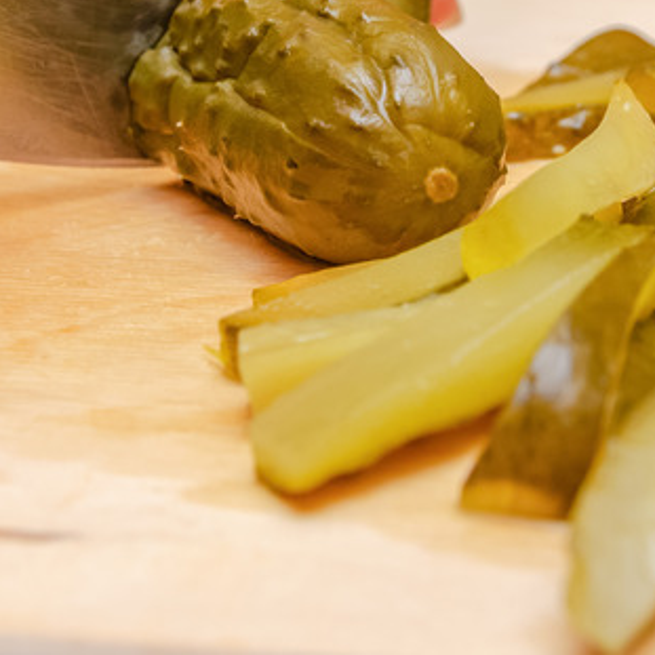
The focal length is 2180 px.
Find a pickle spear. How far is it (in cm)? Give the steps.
Position in the image: (430, 363)
Endpoints: (262, 472), (637, 228)
Size in the image = √((637 - 262)² + (472 - 228)²) = 447 px
Real size ≈ 4.6 cm
Depth = focal length · real size / size in the image = 2180 · 4.6 / 447 = 22.4 cm
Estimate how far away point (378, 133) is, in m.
0.255
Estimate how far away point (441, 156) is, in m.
0.258
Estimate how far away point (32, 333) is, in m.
0.253
